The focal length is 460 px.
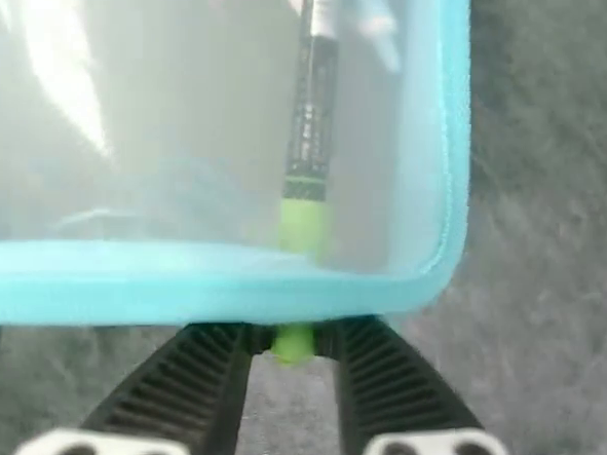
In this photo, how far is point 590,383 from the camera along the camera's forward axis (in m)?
0.224

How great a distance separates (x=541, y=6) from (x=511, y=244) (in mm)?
97

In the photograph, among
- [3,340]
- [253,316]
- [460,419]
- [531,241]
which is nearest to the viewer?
[460,419]

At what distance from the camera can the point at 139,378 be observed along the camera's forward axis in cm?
9.2

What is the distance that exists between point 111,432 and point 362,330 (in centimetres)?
5.9

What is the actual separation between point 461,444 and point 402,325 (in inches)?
5.58

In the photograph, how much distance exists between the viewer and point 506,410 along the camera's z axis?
0.229m

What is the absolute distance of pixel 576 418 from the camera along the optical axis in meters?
0.230

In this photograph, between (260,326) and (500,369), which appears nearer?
(260,326)

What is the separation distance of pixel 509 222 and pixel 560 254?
1.12 inches

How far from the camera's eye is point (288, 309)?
114 mm

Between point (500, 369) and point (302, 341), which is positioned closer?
point (302, 341)

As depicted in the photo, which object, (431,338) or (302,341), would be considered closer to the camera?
(302,341)

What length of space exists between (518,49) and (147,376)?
6.88 inches

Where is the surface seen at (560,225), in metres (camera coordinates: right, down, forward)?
(0.112, -0.001, 0.200)

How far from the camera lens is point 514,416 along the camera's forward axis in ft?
0.756

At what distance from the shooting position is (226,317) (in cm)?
11.1

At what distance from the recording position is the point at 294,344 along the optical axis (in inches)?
4.92

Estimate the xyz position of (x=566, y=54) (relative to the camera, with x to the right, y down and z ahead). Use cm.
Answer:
(10.4, -6.8, 17.9)

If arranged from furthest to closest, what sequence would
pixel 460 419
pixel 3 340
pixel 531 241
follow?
1. pixel 3 340
2. pixel 531 241
3. pixel 460 419

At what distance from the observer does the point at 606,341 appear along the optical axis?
0.711 ft

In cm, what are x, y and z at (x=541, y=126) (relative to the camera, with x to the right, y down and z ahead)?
(9.8, -4.1, 18.8)

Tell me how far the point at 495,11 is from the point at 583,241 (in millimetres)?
106
